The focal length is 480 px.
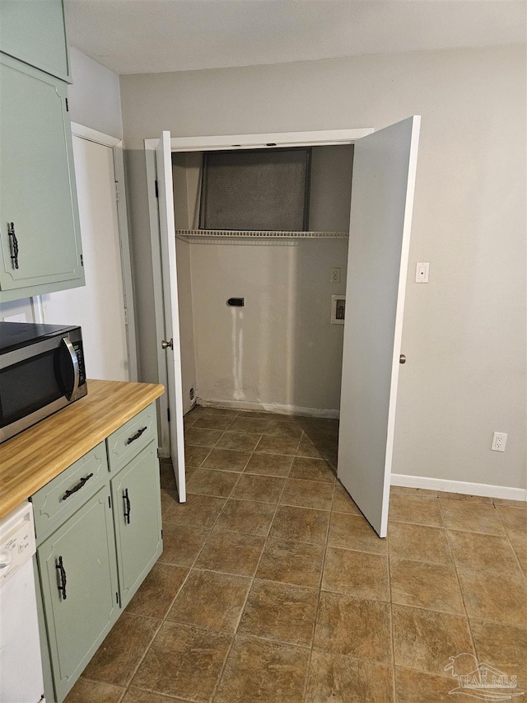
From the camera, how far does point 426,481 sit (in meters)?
3.12

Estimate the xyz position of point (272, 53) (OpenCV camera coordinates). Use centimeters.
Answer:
(5, -164, 265)

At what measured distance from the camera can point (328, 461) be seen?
11.4ft

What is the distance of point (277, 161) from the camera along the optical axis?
148 inches

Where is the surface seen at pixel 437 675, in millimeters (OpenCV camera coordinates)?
(654, 1215, 1801)

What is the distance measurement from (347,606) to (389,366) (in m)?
1.14

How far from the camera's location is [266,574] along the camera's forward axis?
2330 millimetres

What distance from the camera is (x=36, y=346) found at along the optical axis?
5.57 ft

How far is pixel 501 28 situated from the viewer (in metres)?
2.32

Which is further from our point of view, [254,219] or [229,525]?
[254,219]

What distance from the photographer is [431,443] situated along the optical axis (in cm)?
306

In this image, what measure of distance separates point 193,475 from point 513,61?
3.07m

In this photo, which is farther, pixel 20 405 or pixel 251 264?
pixel 251 264

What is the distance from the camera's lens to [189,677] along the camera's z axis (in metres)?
1.79

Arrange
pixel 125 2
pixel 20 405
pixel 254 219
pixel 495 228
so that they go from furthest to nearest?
pixel 254 219
pixel 495 228
pixel 125 2
pixel 20 405

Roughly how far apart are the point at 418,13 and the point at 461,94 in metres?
0.58

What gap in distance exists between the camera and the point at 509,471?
118 inches

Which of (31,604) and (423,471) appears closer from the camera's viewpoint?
(31,604)

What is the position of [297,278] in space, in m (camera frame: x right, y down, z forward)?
(0.29, -0.62, 4.08)

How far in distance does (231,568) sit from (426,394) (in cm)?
155

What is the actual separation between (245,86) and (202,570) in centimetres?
271

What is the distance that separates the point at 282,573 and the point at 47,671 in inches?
44.8

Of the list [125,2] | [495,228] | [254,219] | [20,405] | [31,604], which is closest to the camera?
[31,604]
